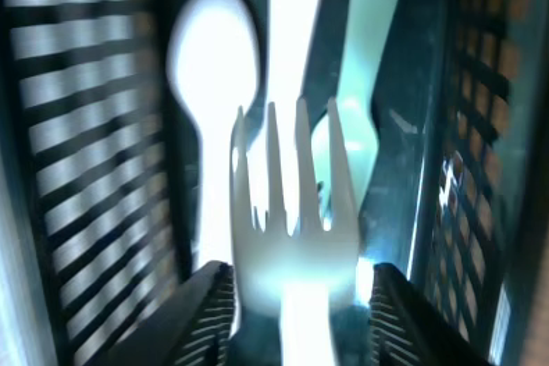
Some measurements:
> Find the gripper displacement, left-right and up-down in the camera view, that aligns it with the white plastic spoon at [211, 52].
Approximately 3.3 centimeters left and 2.8 centimeters up.
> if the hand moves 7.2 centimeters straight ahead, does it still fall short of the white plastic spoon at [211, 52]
yes
